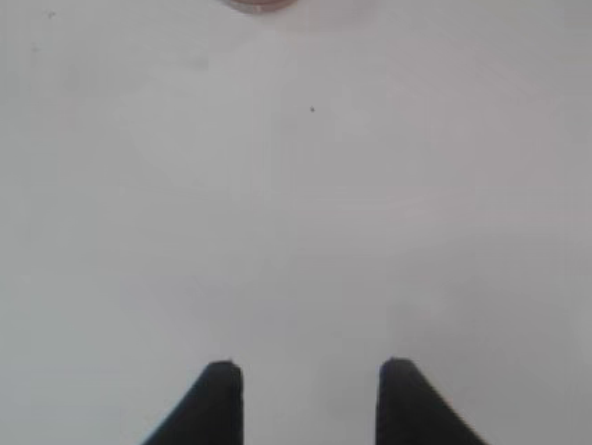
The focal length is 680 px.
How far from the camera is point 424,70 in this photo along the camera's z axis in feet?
1.110

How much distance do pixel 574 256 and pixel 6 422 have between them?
0.309m

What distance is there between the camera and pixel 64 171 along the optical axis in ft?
1.147

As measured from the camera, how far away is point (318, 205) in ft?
1.141

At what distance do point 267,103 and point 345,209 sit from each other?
6.6 cm

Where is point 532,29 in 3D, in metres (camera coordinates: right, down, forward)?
(0.115, -0.094, 0.335)

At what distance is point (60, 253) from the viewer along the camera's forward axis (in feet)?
1.164

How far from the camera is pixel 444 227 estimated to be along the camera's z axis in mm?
347

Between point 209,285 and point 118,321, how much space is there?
0.051m

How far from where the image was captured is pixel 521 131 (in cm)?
34.0

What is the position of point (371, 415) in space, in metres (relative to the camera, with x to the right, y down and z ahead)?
(0.040, 0.102, 0.361)

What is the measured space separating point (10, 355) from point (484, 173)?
10.35 inches

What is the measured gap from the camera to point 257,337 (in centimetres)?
35.7

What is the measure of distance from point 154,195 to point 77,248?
49 millimetres

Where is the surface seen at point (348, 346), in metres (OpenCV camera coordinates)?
(0.027, 0.065, 0.356)

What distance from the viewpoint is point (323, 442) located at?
1.192 feet

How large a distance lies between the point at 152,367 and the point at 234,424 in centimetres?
26.8

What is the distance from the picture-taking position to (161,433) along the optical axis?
0.303 ft
